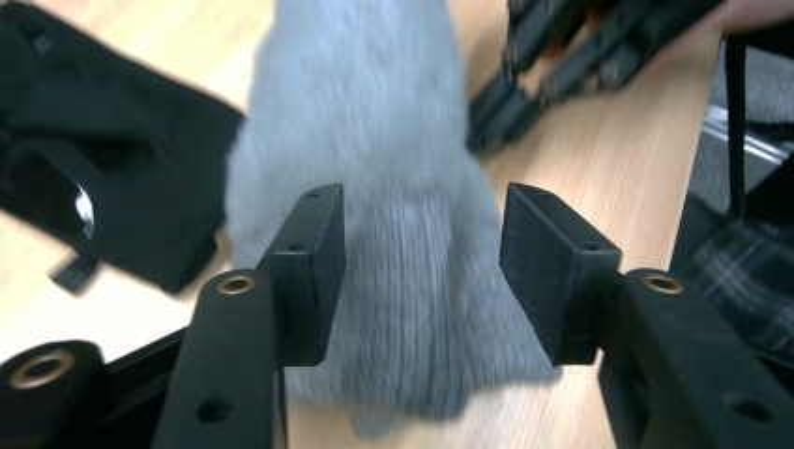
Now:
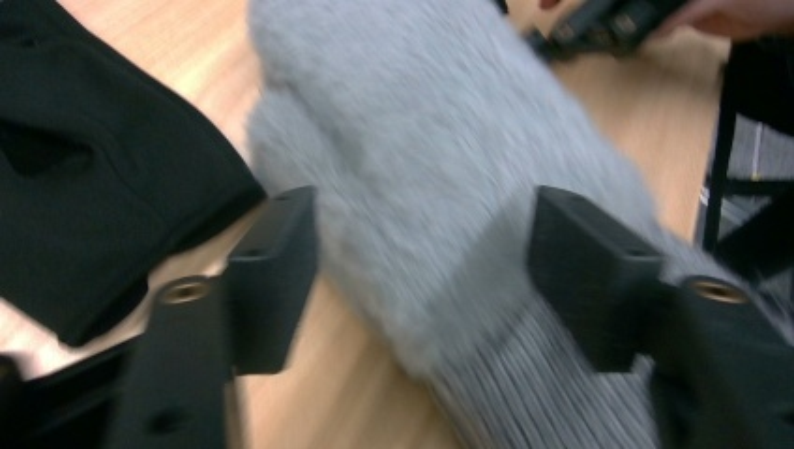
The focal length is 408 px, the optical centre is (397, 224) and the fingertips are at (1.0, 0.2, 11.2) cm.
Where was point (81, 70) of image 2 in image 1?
[127, 88]
